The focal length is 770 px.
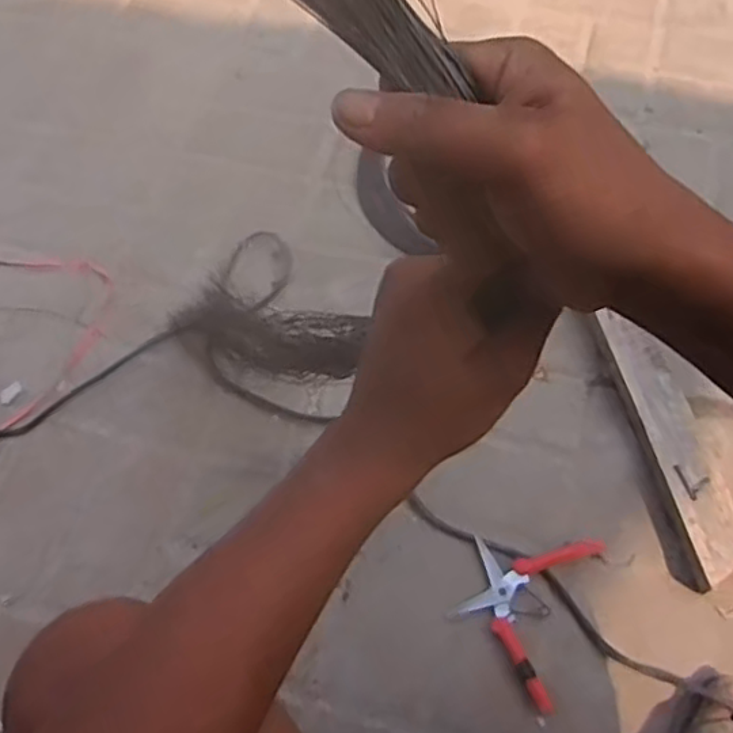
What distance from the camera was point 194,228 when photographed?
1065 millimetres

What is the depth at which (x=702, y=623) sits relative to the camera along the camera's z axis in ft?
2.623

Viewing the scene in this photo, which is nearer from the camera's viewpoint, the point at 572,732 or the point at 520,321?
the point at 520,321

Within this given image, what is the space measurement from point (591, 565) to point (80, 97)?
3.227ft

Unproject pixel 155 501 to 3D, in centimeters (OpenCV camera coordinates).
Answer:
(-24.5, 15.7, 89.7)

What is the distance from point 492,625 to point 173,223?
0.666 m

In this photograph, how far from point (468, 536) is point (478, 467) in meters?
0.099

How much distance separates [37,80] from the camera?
1.199 metres

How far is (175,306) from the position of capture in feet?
3.310

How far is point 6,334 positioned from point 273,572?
31.92 inches

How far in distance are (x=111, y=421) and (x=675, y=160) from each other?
0.848 m

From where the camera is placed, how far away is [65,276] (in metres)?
1.042

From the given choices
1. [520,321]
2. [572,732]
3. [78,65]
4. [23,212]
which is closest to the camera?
[520,321]

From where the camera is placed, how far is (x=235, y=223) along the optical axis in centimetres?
106.9

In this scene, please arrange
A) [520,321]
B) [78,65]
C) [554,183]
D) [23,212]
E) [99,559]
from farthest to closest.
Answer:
1. [78,65]
2. [23,212]
3. [99,559]
4. [520,321]
5. [554,183]

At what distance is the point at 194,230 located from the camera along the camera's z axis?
106.5cm

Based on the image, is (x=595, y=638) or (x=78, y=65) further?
(x=78, y=65)

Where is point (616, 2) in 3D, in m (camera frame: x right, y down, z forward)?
(0.408, -0.593, 1.244)

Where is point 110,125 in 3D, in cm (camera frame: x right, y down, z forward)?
(-37.9, -35.7, 113.4)

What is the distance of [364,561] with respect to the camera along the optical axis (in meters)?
0.841

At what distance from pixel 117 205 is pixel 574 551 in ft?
2.475

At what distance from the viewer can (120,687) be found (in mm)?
325

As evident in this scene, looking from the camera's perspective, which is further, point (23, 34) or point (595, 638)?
point (23, 34)
